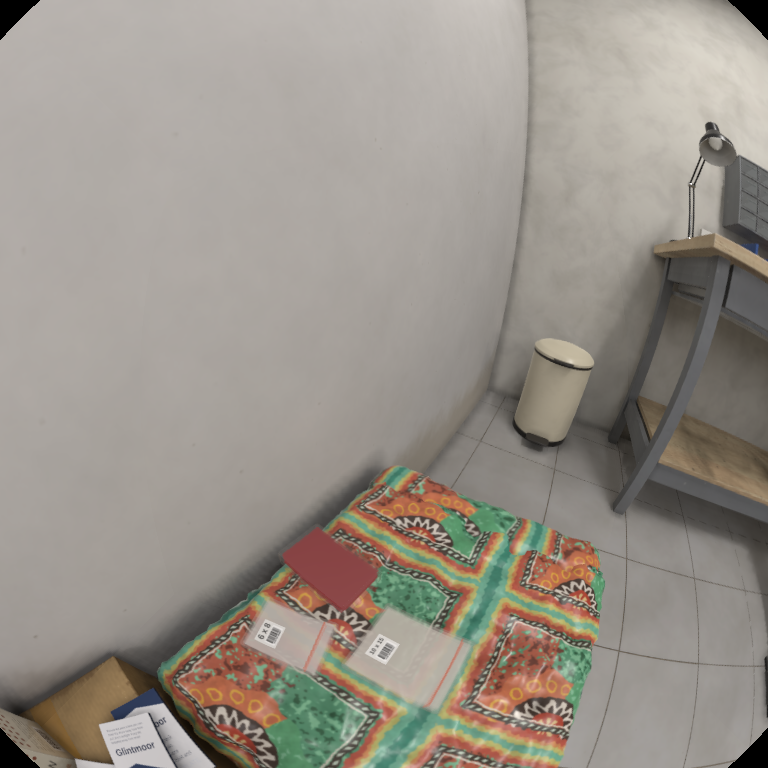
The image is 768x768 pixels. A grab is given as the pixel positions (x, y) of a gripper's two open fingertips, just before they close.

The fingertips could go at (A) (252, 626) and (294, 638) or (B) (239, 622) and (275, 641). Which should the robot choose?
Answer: A

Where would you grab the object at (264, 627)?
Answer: [[253, 627], [291, 645]]

